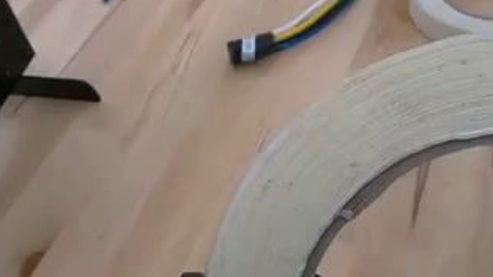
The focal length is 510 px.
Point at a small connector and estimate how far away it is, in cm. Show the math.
Position in the image: (248, 49)
Endpoints: (228, 54), (274, 43)
Span in pixels = sqrt((274 - 228)^2 + (54 - 43)^2) = 47 px
Real span: about 3.5 cm
Distance = focal length * real span / span in pixels = 510 * 3.5 / 47 = 38.0 cm
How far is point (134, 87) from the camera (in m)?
0.394
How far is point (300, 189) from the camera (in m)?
0.086
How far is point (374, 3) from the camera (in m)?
0.406
